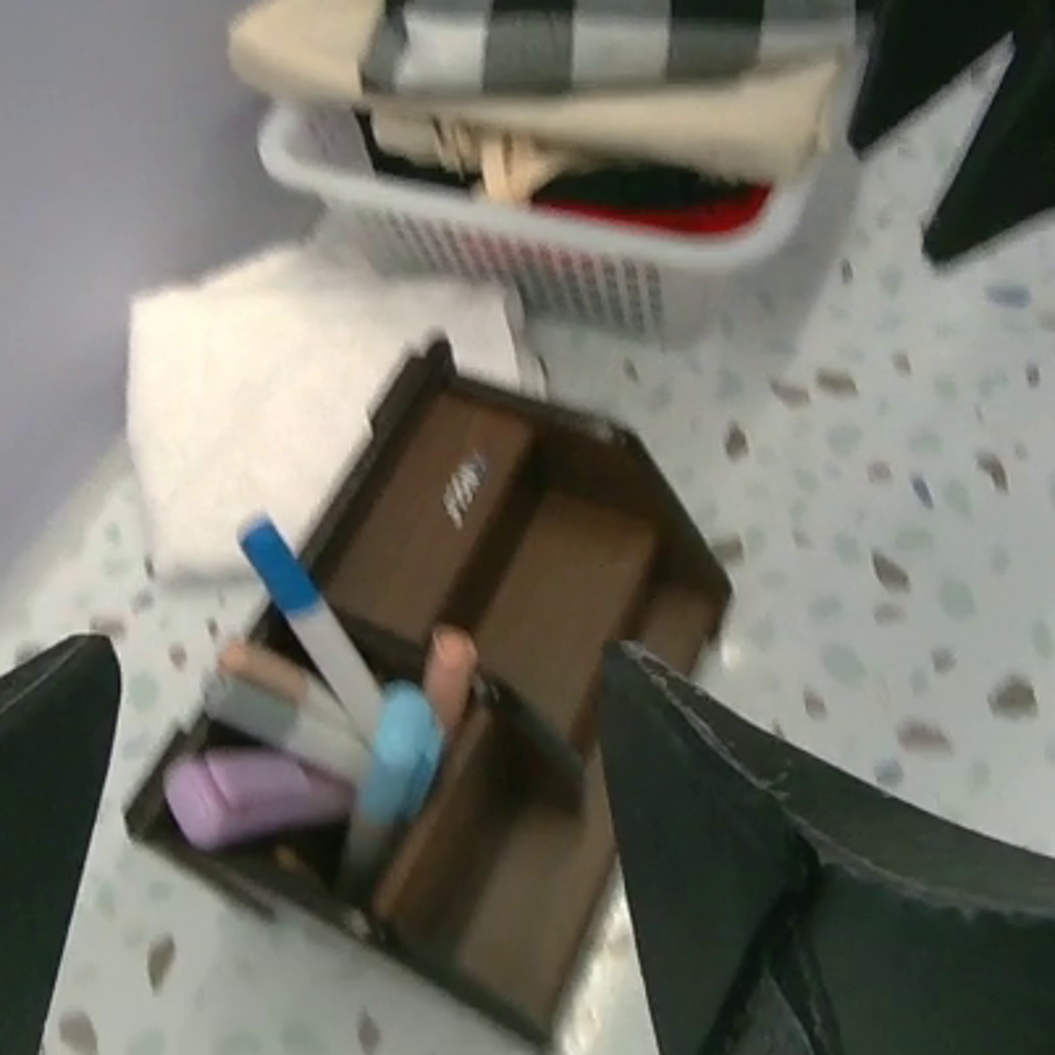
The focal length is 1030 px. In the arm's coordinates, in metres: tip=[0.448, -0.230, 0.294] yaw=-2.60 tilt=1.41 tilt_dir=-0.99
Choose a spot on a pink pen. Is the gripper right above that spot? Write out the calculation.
Pink pen: pixel (227, 796)
Spot straight below the gripper: (533, 934)
Gap right in the image ≈ -0.070 m
Gap up in the image ≈ 0.021 m
Image right, in the arm's axes = (cos(yaw), sin(yaw)) = (cos(-2.60), sin(-2.60)) = (-0.857, -0.516)
Image up, in the arm's axes = (-sin(yaw), cos(yaw)) = (0.516, -0.857)
Move = gap right × image right + gap up × image up = -0.070 × (-0.857, -0.516) + 0.021 × (0.516, -0.857) = (0.071, 0.018) m
New position = tip + move = (0.448, -0.230) + (0.071, 0.018) = (0.519, -0.212) m
Distance to move = √(0.071² + 0.018²) = 0.073 m
Lined up (within 0.02 m)? 0.073 ≥ 0.02, so no
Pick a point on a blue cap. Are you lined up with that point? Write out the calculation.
Blue cap: pixel (292, 589)
Spot straight below the gripper: (533, 934)
Gap right in the image ≈ -0.051 m
Gap up in the image ≈ 0.078 m
Image right, in the arm's axes = (cos(yaw), sin(yaw)) = (cos(-2.60), sin(-2.60)) = (-0.857, -0.516)
Image up, in the arm's axes = (-sin(yaw), cos(yaw)) = (0.516, -0.857)
Move = gap right × image right + gap up × image up = -0.051 × (-0.857, -0.516) + 0.078 × (0.516, -0.857) = (0.084, -0.041) m
New position = tip + move = (0.448, -0.230) + (0.084, -0.041) = (0.532, -0.271) m
Distance to move = √(0.084² + (-0.041)²) = 0.093 m
Lined up (within 0.02 m)? 0.093 ≥ 0.02, so no
